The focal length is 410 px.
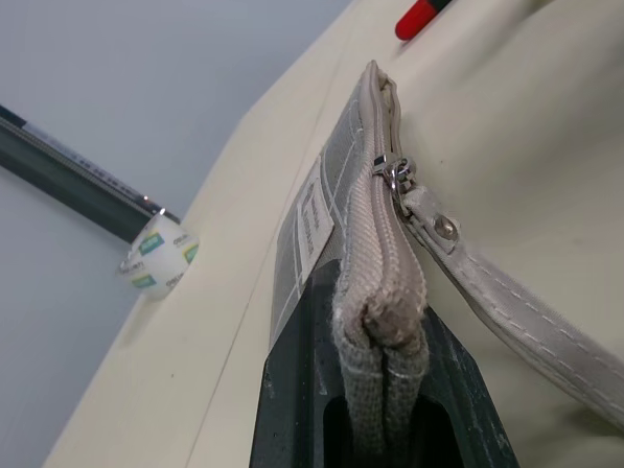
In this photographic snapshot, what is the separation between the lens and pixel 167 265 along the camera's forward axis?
0.475m

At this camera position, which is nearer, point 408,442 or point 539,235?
point 408,442

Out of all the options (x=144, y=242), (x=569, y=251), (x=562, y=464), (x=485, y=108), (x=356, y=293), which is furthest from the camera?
(x=144, y=242)

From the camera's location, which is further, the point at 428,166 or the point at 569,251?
the point at 428,166

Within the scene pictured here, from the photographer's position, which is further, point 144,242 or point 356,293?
point 144,242

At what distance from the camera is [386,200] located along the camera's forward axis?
8.4 cm

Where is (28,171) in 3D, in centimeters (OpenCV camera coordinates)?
(-55.2, -12.1, 80.3)

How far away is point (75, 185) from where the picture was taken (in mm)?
840

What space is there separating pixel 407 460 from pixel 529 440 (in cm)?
4.2

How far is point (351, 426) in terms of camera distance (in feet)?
0.200

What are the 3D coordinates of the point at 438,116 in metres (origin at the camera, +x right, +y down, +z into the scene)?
(0.068, -0.063, 0.220)

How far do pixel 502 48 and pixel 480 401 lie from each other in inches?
8.10

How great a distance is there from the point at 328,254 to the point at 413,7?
28.1 centimetres

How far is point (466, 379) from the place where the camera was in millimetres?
64

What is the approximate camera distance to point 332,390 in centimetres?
6.1

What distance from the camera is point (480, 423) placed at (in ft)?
0.189

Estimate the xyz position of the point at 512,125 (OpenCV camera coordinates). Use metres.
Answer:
(0.082, -0.044, 0.167)

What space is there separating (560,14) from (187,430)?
29.6 cm

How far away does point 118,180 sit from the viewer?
901 mm

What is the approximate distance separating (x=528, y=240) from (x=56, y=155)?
90.9 centimetres

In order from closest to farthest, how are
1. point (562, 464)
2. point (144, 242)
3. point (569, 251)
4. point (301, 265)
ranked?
point (562, 464)
point (569, 251)
point (301, 265)
point (144, 242)

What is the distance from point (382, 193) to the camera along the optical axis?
3.38 inches

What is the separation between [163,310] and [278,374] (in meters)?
0.425
